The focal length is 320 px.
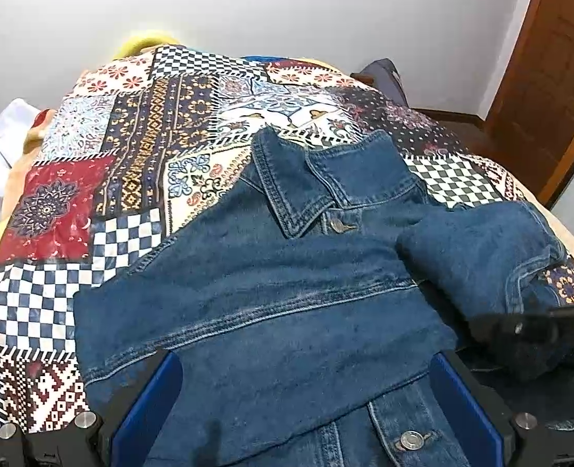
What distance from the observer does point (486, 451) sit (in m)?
0.05

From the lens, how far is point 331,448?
171mm

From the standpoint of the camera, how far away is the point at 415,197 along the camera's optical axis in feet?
1.11

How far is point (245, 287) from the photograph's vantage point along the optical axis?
0.844 ft

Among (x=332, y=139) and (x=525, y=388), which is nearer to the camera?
(x=525, y=388)

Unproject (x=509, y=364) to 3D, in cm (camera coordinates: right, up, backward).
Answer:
(16.5, -9.4, -17.9)

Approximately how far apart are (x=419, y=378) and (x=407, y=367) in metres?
0.01

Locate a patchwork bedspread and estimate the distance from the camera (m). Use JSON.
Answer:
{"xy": [122, 148], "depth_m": 0.427}

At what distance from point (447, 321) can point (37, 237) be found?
17.33 inches

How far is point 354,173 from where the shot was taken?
33.1 cm

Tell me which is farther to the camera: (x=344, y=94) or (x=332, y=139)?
(x=344, y=94)

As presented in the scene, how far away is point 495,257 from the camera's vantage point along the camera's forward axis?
242 millimetres

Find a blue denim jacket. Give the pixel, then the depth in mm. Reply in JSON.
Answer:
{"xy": [304, 294], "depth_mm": 257}

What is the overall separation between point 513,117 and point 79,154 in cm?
227.6

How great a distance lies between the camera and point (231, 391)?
0.20 meters

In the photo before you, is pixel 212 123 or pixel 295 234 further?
pixel 212 123

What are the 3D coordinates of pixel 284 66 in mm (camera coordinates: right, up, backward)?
(-10, 380, -657)

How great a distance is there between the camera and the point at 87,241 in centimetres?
31.0

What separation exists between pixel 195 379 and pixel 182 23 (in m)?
1.40
